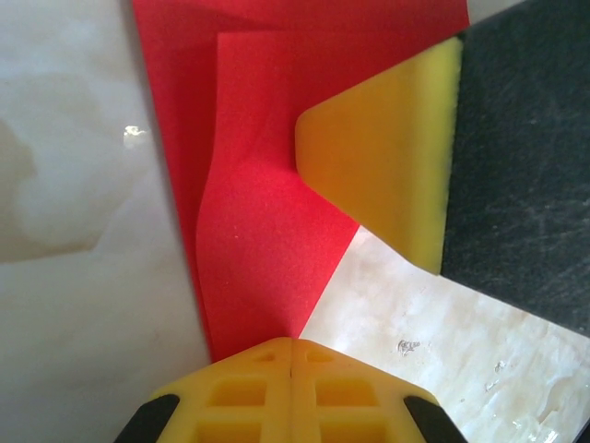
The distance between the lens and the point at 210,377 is 0.070 m.
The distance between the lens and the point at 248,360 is 0.078 m.
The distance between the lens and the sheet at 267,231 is 0.085 m.
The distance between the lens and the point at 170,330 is 0.076 m.
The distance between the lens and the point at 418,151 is 0.051 m.
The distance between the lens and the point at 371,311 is 0.111 m.
